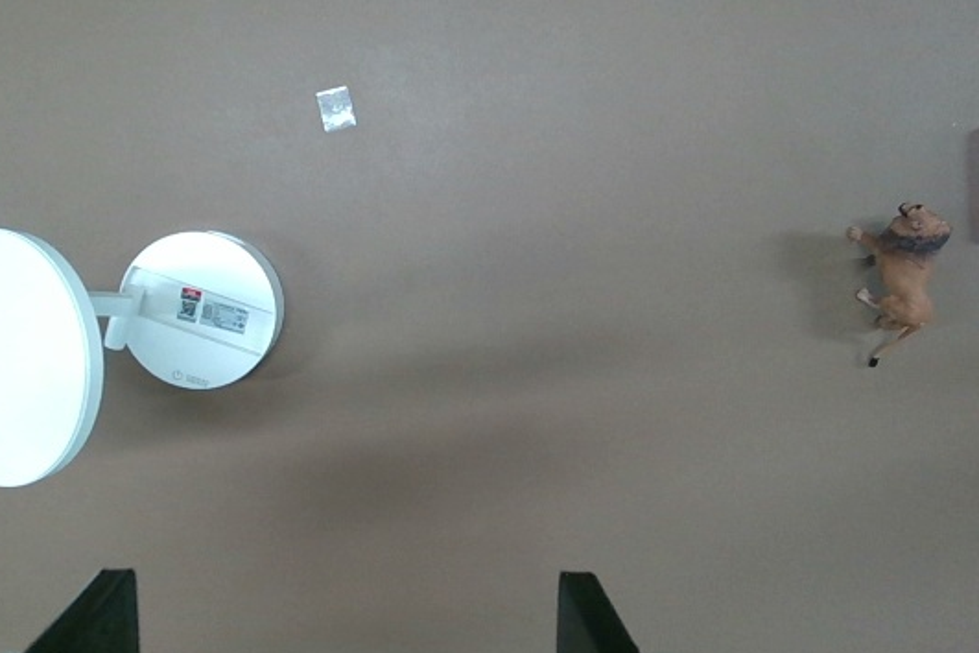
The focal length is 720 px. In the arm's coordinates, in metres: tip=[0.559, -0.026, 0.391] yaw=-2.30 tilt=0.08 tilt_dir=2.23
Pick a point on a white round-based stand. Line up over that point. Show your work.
White round-based stand: pixel (6, 351)
Where the gripper would land: (388, 314)
Offset right in the image ≈ -0.165 m
Offset up in the image ≈ 0.024 m, ignoring height (the point only appears below the landing spot because of the viewpoint)
Image right, in the arm's axes = (cos(yaw), sin(yaw)) = (cos(-2.30), sin(-2.30)) = (-0.666, -0.746)
Image up, in the arm's axes = (-sin(yaw), cos(yaw)) = (0.746, -0.666)
Move = offset right × image right + offset up × image up = -0.165 × (-0.666, -0.746) + 0.024 × (0.746, -0.666) = (0.128, 0.107) m
Target = tip + move = (0.559, -0.026) + (0.128, 0.107) = (0.687, 0.081) m
Distance to move = √(0.128² + 0.107²) = 0.167 m
Lined up already (within 0.02 m)? 0.167 ≥ 0.02, so no
